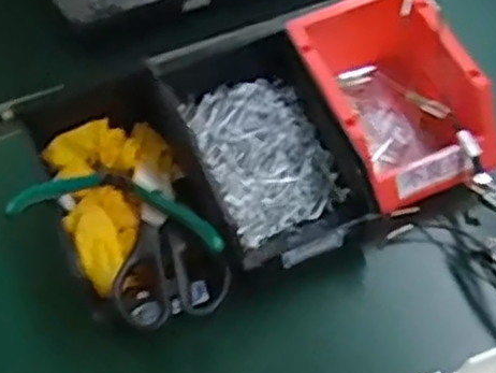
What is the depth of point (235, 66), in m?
0.526
